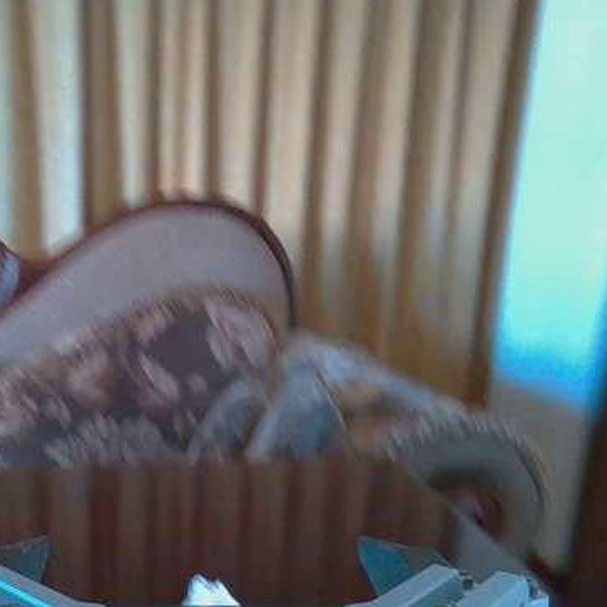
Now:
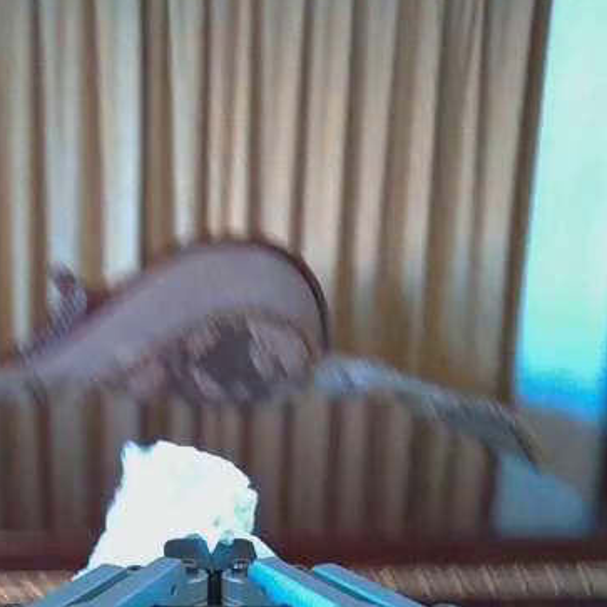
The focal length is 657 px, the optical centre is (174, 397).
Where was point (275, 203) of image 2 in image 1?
[235, 156]
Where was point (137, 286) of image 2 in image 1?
[79, 255]
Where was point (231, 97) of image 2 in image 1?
[186, 32]
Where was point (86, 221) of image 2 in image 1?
[21, 176]
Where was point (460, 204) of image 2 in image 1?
[437, 159]
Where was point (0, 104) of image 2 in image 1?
out of view
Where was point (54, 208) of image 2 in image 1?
out of view
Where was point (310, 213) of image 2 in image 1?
[274, 167]
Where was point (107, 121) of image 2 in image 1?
[43, 57]
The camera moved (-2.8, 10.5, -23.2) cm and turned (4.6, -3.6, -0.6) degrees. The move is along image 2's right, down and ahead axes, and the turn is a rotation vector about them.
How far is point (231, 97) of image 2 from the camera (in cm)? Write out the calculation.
Match in image 1: (186, 32)
Lens distortion: small
With the camera's turn undone = (186, 32) rotated by (-4.6, 3.6, 0.6) degrees = (230, 98)
Parallax in x = 230 − 231 = -1 px, too small to triangulate
Depth by eye ≈ 242.9 cm
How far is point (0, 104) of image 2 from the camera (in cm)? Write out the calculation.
Match in image 1: out of view, so can't triangulate
Depth by eye ≈ 233.7 cm
